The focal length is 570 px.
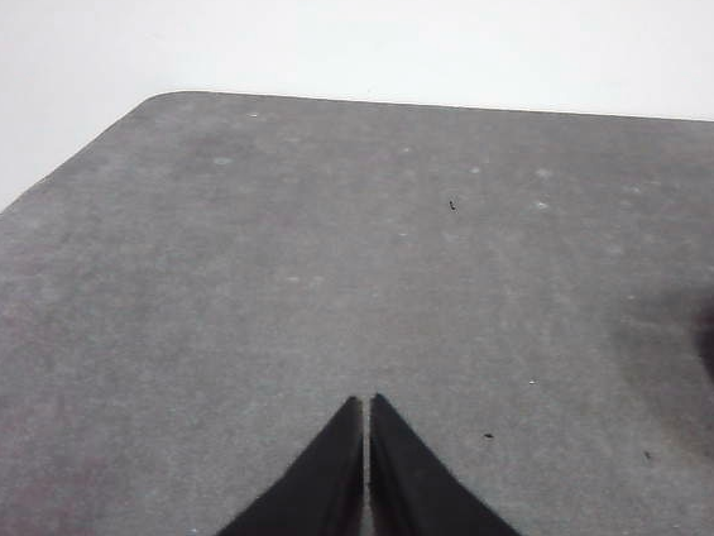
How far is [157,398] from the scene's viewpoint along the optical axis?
0.282 meters

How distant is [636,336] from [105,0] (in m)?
0.646

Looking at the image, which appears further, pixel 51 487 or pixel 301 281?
pixel 301 281

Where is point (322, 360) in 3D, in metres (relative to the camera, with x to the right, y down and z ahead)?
(-0.018, 0.050, 0.309)

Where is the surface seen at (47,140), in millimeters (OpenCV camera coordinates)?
(-392, -161, 741)

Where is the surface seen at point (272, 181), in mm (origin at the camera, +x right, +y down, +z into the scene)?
(-74, -76, 502)

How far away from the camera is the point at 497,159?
568 millimetres

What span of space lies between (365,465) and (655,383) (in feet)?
0.546

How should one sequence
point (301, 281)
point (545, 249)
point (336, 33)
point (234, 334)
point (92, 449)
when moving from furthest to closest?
point (336, 33) → point (545, 249) → point (301, 281) → point (234, 334) → point (92, 449)

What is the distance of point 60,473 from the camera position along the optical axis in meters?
0.244

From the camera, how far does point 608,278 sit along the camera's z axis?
39.0 centimetres

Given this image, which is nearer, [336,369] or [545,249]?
[336,369]

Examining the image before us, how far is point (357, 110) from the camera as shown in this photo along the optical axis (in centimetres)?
68.2

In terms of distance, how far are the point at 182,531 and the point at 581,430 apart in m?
0.184

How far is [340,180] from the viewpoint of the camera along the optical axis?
511mm

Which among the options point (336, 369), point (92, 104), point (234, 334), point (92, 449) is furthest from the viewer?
point (92, 104)

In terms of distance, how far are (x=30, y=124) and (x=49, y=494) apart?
0.632m

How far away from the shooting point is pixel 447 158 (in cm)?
56.7

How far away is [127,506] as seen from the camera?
9.14 inches

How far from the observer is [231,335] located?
32.4cm

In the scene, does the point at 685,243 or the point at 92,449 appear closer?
the point at 92,449

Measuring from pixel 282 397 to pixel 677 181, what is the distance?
0.447 m

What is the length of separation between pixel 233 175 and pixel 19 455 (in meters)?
0.308
